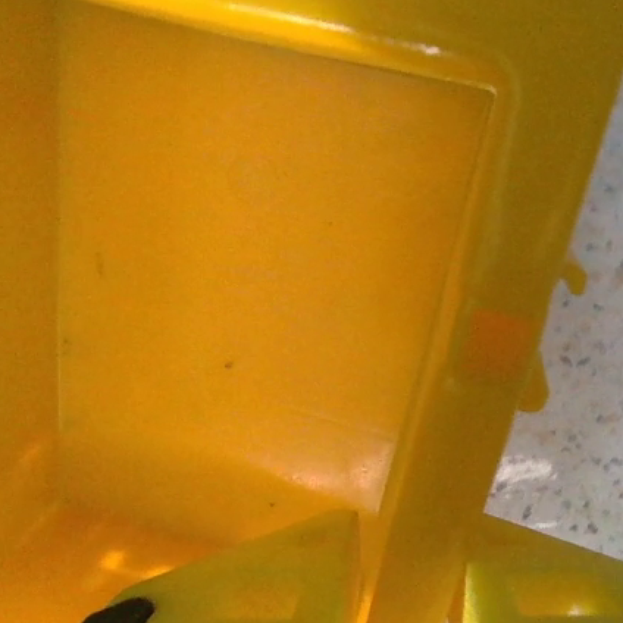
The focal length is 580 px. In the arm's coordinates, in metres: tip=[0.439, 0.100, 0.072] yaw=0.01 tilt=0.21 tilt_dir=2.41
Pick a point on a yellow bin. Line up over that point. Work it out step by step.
Yellow bin: pixel (249, 210)
Going straight down, the gripper lands at: (401, 536)
Error right in the image ≈ -0.038 m
Error up in the image ≈ 0.047 m
Image right, in the arm's axes = (cos(yaw), sin(yaw)) = (cos(0.01), sin(0.01)) = (1.000, 0.010)
Image up, in the arm's axes = (-sin(yaw), cos(yaw)) = (-0.010, 1.000)
Move = error right × image right + error up × image up = -0.038 × (1.000, 0.010) + 0.047 × (-0.010, 1.000) = (-0.038, 0.047) m
Goal = tip + move = (0.439, 0.100) + (-0.038, 0.047) = (0.401, 0.147) m
Distance to move = √((-0.038)² + 0.047²) = 0.060 m
Lined up before moving (within 0.02 m)? 0.060 ≥ 0.02, so no
